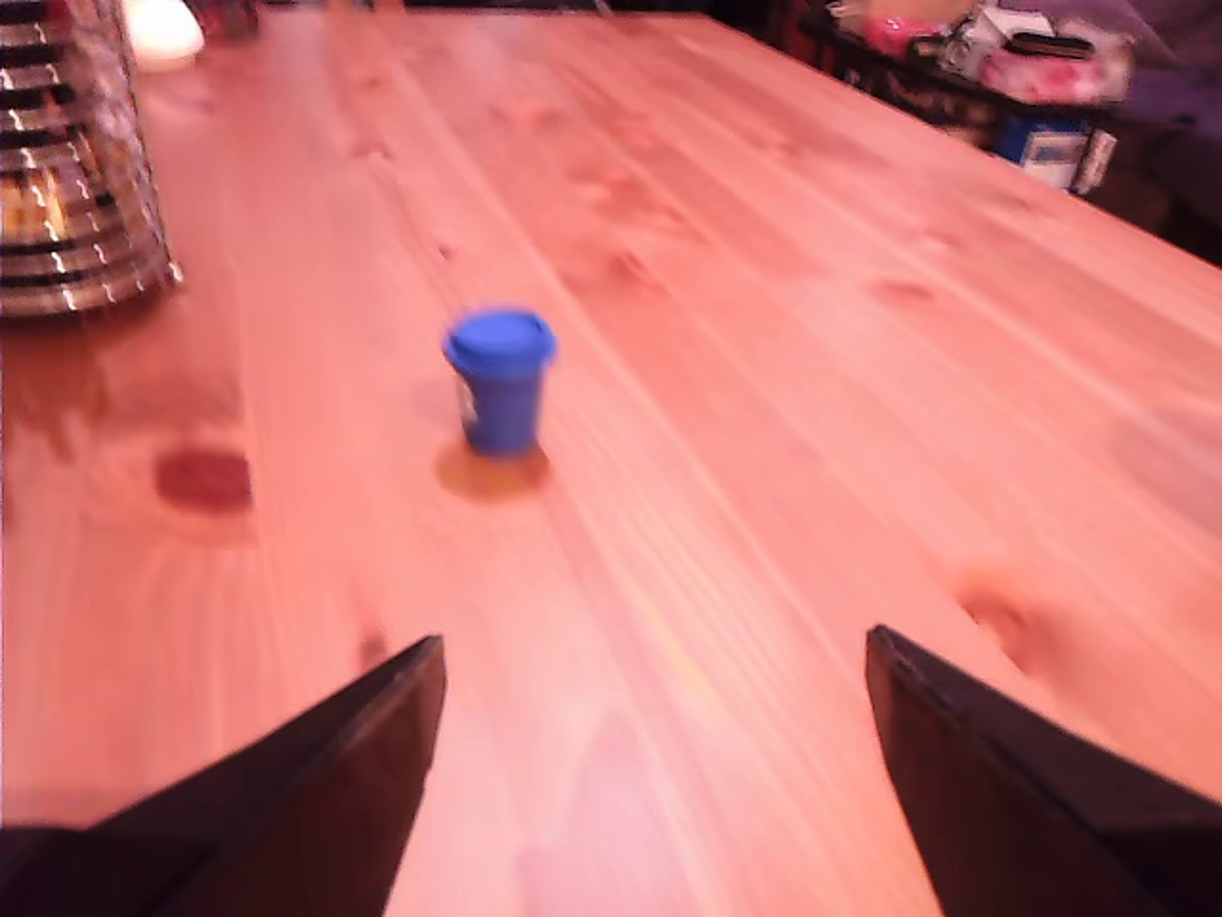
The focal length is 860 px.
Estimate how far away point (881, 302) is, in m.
0.414
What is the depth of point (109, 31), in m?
0.307
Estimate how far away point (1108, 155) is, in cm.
216.1
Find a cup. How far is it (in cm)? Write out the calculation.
Location: (503, 348)
Edges: (490, 309), (526, 450)
Span in pixels = √((526 − 490)² + (450 − 309)²) = 146 px
True span ≈ 4.8 cm
Depth = focal length × true span ÷ span in pixels = 860 × 4.8 ÷ 146 = 28.3 cm
